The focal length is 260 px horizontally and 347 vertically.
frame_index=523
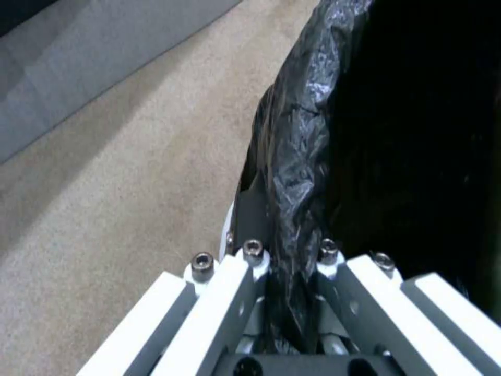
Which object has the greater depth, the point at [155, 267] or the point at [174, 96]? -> point at [174, 96]
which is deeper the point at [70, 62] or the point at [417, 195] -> point at [70, 62]
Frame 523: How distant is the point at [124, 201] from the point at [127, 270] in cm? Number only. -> 10.3
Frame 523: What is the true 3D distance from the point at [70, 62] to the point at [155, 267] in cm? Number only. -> 33.2
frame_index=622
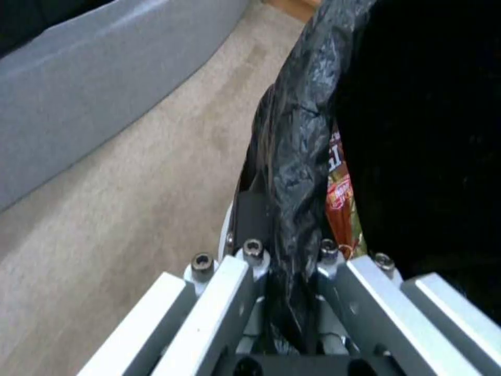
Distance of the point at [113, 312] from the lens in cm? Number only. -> 40.8
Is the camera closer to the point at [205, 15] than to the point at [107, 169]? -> no
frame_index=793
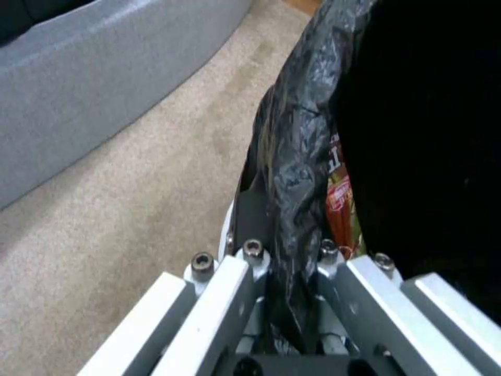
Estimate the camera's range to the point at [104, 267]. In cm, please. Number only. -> 42.2
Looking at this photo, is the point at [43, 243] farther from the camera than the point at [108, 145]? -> no
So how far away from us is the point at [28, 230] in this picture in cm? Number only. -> 43.1
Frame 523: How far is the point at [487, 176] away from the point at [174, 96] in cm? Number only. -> 55.9
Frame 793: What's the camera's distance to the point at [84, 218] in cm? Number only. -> 45.4
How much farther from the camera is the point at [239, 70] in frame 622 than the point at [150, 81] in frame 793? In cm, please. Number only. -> 18.5
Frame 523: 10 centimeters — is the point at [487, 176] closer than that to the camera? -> no
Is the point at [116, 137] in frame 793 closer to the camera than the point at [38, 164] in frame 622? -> no
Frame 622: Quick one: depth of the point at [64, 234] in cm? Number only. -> 45.1
